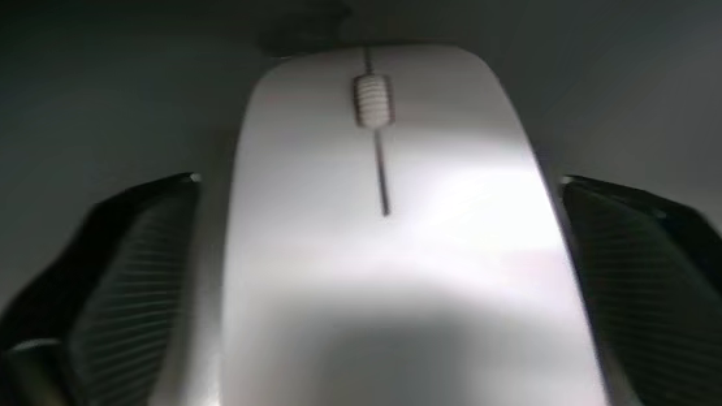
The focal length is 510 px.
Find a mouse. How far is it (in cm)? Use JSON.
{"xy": [403, 315], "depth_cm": 7.1}
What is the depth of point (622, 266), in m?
0.081
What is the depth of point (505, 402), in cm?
6.7
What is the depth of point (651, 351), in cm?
7.2
